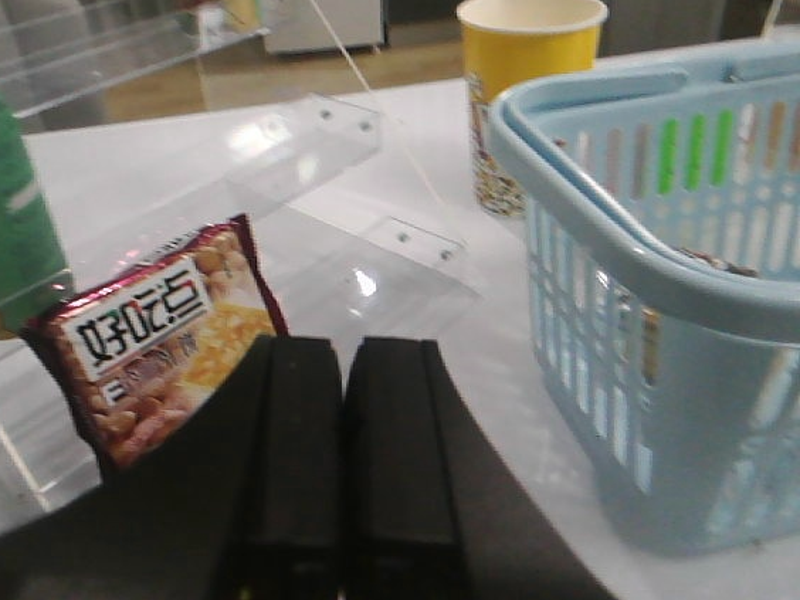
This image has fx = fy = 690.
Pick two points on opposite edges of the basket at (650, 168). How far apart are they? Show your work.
True span ≈ 27.3 cm
Edges: (643, 64), (643, 545)
Apparent span = 545 - 64 = 481 px
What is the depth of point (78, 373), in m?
0.363
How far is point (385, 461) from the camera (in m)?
0.083
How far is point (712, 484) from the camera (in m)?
0.321
